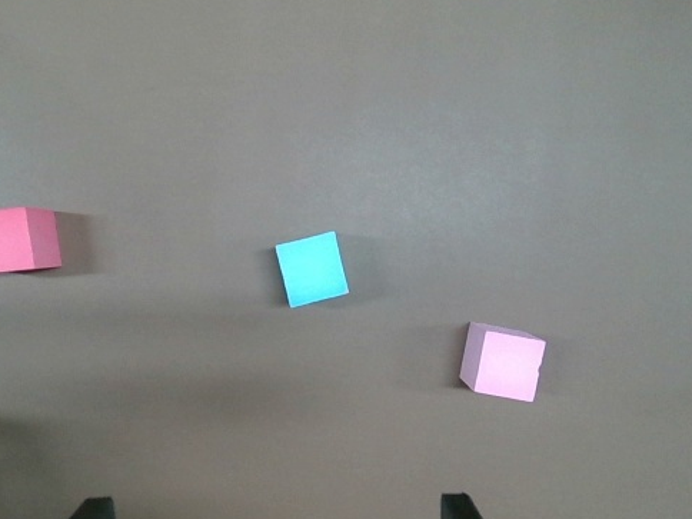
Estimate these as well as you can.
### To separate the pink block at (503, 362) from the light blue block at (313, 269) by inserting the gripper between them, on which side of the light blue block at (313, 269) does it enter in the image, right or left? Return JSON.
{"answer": "right"}

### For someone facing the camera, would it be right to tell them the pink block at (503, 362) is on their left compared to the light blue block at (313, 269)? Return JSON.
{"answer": "yes"}

